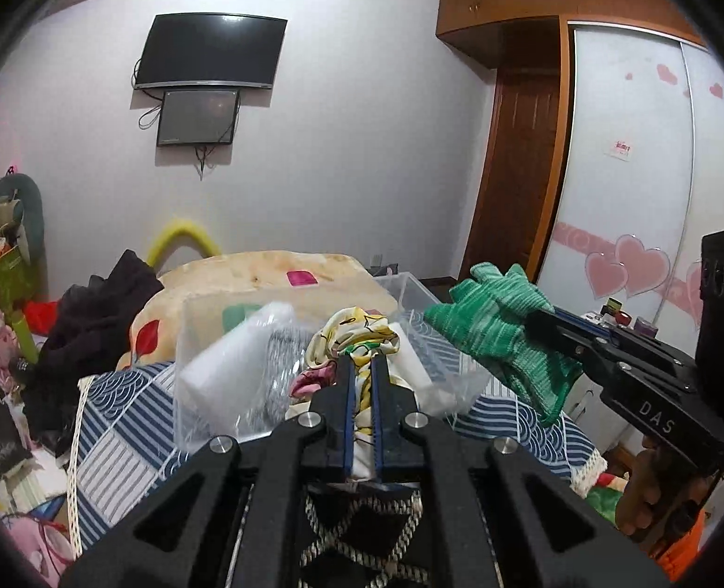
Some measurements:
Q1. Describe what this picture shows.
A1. Black robotic grippers hold pieces of fabric near a clear plastic bin on a bed in a cluttered bedroom with screens on the wall and a wardrobe decorated with hearts.

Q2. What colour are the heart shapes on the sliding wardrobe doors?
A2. Pink

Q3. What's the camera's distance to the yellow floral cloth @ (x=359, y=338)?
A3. From the look of it, the yellow floral cloth @ (x=359, y=338) is 133 millimeters from the camera.

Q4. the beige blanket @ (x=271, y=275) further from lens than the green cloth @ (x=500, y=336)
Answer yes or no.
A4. Yes.

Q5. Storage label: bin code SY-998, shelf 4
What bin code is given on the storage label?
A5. SY-998

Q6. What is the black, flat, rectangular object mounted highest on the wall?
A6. It is a flat-screen television.

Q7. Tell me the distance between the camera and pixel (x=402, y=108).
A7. Looking through the camera, pixel (x=402, y=108) is about 1588 millimeters away.

